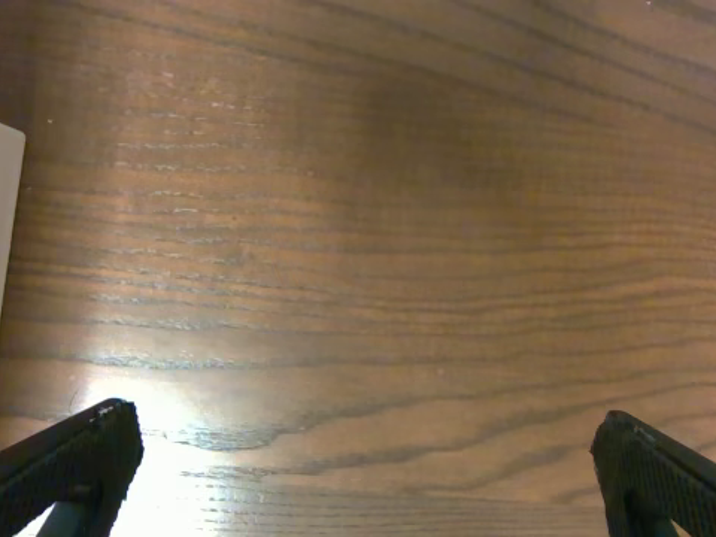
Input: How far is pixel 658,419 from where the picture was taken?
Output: 25.2cm
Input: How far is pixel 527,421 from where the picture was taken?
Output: 24.2cm
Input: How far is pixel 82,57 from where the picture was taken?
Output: 20.9cm
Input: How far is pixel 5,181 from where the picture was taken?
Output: 20.4cm
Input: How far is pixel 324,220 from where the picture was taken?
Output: 22.5cm
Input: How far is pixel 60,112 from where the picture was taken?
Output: 20.9cm
